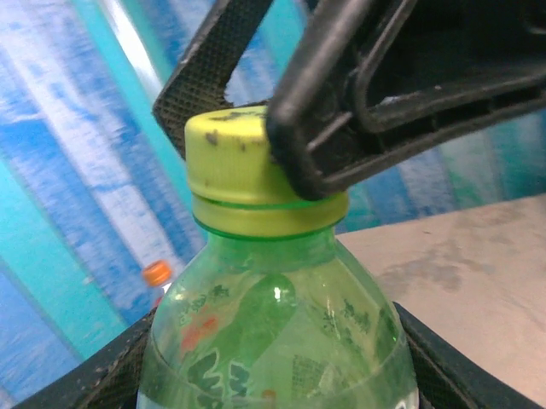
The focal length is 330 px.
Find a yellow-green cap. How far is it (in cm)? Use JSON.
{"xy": [230, 183], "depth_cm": 5.8}
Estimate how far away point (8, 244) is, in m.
0.508
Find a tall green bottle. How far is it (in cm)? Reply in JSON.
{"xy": [273, 341], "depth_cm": 6.4}
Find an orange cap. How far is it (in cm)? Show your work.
Position in the image: (156, 273)
Edges: (152, 263), (162, 283)
Size in pixels = sqrt((162 - 152)^2 + (283 - 263)^2) = 22 px
True size: about 2.5 cm
Distance from the camera = focal length * true size / size in pixels = 330 * 2.5 / 22 = 37.5 cm
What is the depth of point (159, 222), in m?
0.761
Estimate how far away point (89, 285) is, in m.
0.594
